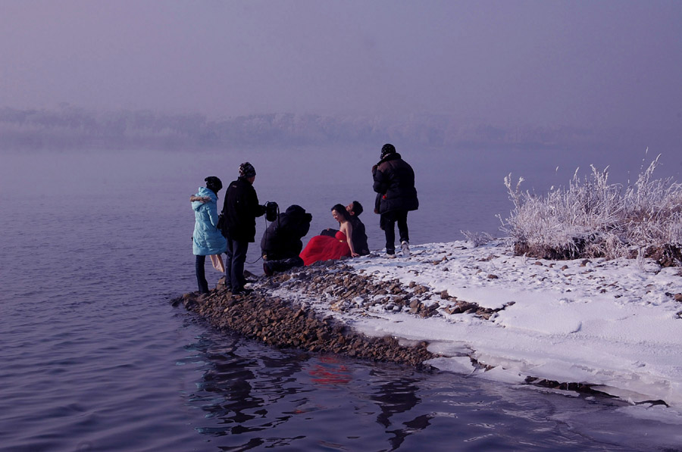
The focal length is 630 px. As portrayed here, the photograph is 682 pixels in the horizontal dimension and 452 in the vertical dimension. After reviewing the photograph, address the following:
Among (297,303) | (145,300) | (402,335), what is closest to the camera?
(402,335)

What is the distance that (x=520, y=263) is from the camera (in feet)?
32.2

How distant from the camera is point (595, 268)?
8.94 meters

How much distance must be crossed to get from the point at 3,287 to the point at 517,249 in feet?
36.2

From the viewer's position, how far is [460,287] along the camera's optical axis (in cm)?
884

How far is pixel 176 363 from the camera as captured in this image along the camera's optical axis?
803 centimetres

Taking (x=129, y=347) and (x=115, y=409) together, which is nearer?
(x=115, y=409)

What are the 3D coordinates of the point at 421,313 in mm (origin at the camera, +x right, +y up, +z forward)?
(1073, -1169, 8375)

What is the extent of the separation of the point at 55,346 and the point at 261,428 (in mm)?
4739

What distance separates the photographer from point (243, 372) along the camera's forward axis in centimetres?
755

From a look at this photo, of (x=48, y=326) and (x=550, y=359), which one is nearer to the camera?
(x=550, y=359)

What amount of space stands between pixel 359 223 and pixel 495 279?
3848mm

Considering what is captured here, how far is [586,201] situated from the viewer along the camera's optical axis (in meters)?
10.8

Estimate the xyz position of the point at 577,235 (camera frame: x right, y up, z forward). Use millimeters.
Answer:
(3655, -140, 9719)

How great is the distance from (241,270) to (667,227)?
6.69 meters

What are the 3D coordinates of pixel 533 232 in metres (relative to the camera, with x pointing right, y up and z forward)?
(3.16, -0.11, 10.36)

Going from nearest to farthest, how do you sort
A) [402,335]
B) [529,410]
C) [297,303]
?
[529,410]
[402,335]
[297,303]

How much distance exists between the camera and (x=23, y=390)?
689 centimetres

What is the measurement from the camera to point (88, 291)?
1359cm

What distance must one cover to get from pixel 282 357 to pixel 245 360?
47 centimetres

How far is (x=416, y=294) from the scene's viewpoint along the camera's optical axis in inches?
354

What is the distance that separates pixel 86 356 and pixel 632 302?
22.8ft
